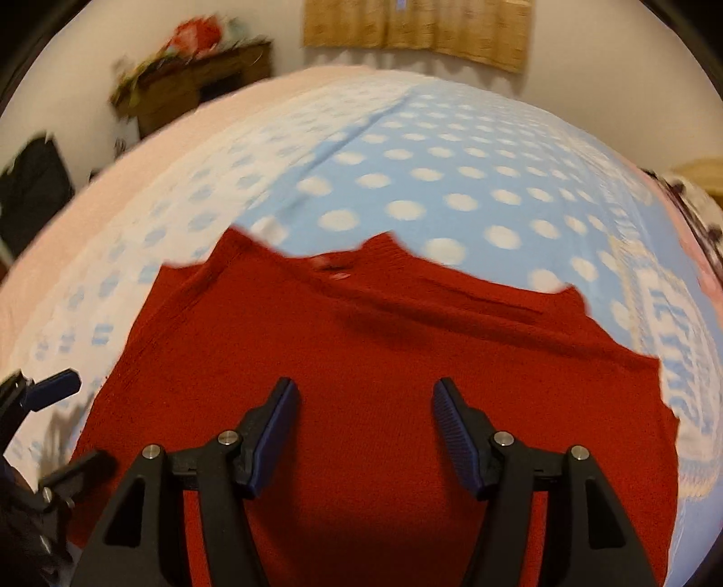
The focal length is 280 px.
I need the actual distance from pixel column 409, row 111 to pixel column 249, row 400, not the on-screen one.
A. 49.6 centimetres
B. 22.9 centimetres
A.
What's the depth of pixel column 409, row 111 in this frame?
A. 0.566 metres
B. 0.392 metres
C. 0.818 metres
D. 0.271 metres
B.
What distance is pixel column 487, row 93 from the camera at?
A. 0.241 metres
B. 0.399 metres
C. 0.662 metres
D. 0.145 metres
C.
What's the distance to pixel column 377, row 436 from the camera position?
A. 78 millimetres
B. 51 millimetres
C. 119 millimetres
C.
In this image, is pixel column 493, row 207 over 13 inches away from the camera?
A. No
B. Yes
A.
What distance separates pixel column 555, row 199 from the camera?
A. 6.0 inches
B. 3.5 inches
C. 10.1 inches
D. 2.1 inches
C.
